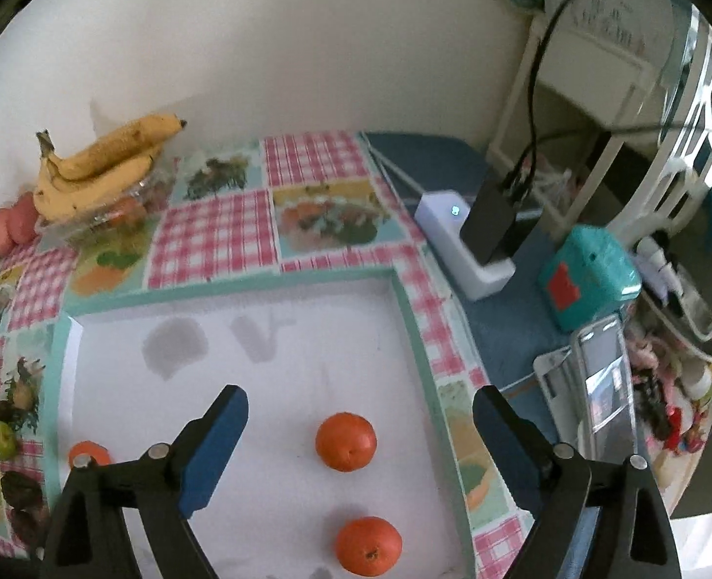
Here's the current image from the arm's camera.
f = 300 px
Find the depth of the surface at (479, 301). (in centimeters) 25.7 cm.
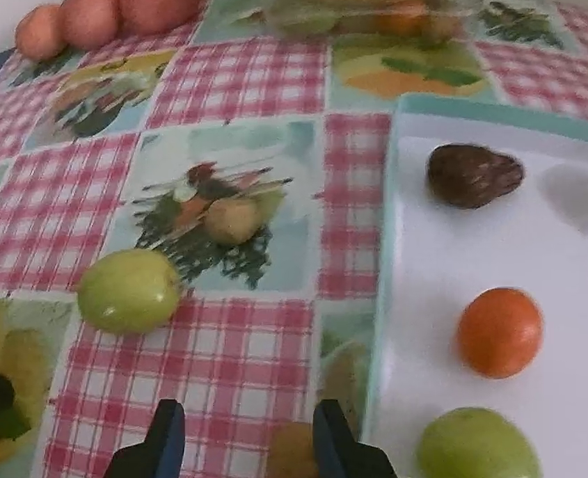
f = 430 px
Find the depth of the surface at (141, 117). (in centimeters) 28.7 cm.
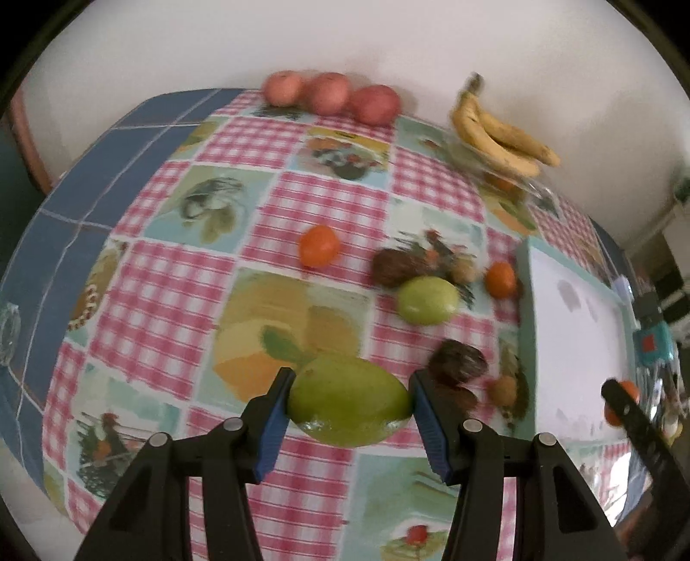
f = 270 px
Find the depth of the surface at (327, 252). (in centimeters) 20.1 cm.
